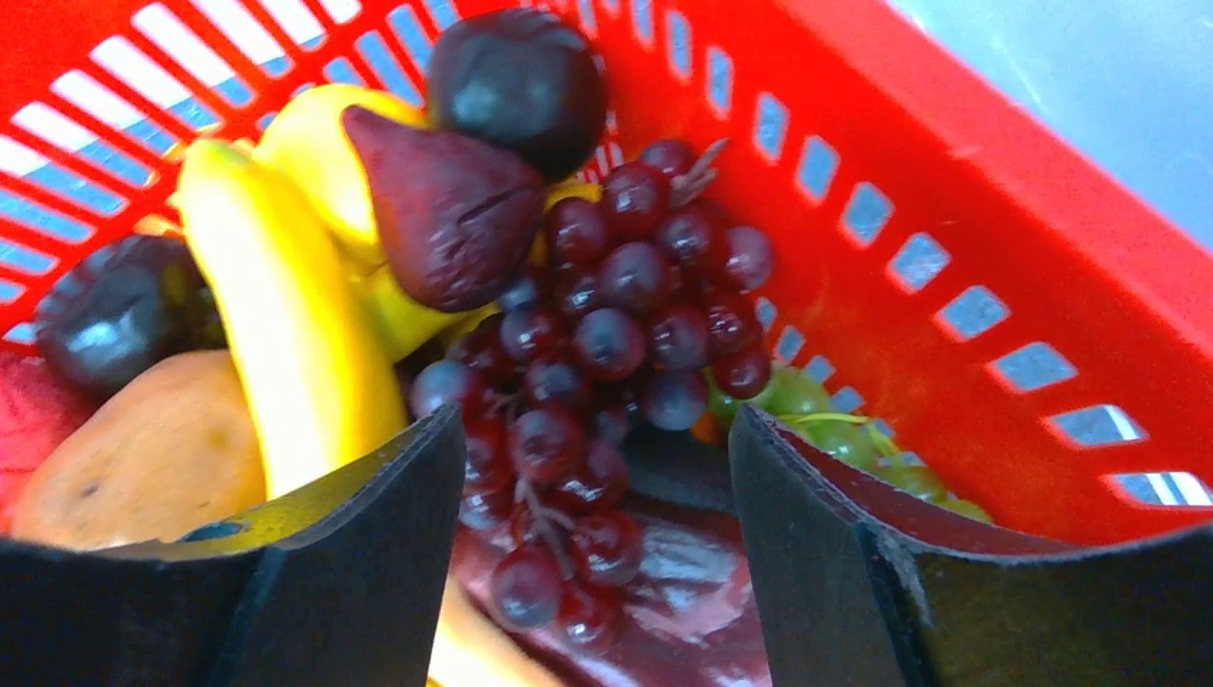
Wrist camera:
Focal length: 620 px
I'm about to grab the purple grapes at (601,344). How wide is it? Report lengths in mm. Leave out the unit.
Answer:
21
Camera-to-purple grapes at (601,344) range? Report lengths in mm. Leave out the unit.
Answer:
168
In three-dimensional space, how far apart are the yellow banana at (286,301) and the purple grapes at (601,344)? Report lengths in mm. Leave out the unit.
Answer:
87
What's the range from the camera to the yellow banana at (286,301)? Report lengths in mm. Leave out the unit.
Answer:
168
